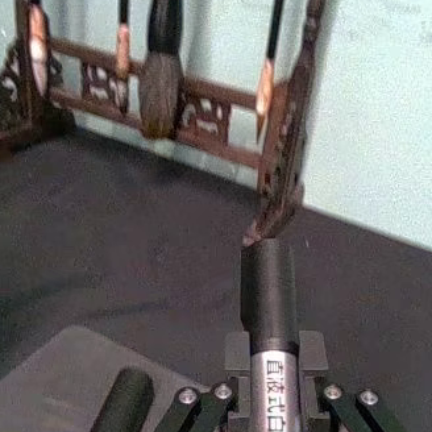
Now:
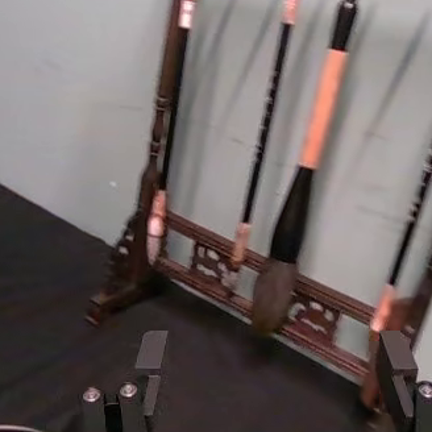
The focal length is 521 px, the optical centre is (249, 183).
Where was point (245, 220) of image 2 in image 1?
[122, 22]
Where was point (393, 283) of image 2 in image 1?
[271, 58]
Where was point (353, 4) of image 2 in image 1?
out of view
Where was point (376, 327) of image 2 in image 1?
[261, 107]
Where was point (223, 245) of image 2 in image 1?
[108, 59]
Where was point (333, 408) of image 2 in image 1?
[238, 209]
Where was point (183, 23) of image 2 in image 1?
out of view
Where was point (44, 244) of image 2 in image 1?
out of view
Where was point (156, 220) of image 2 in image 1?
[36, 43]
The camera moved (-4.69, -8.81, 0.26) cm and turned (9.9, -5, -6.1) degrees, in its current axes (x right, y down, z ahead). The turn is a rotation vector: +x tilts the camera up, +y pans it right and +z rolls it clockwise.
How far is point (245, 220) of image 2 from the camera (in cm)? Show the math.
In image 1: (122, 22)
Lens distortion: small
Corrected for the turn = (122, 22) rotated by (-9.9, 5, 6.1) degrees = (185, 109)
Parallax in y = 109 - 220 = -111 px
Pixels from centre = 109 - 183 = -74 px
Depth = (focal length * move down - pixels from centre * move ahead) / parallax = (521 * (-8.81) - (-74) * 0.26) / (-111) = (-4590.01 - (-19.24)) / (-111) = -4570.77 / (-111) = 41.2 cm
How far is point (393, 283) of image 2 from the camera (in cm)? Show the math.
In image 1: (271, 58)
Lens distortion: small
Corrected for the turn = (271, 58) rotated by (-9.9, 5, 6.1) degrees = (324, 155)
Parallax in y = 155 - 283 = -128 px
Pixels from centre = 155 - 183 = -28 px
Depth = (focal length * move down - pixels from centre * move ahead) / parallax = (521 * (-8.81) - (-28) * 0.26) / (-128) = (-4590.01 - (-7.28)) / (-128) = -4582.73 / (-128) = 35.8 cm
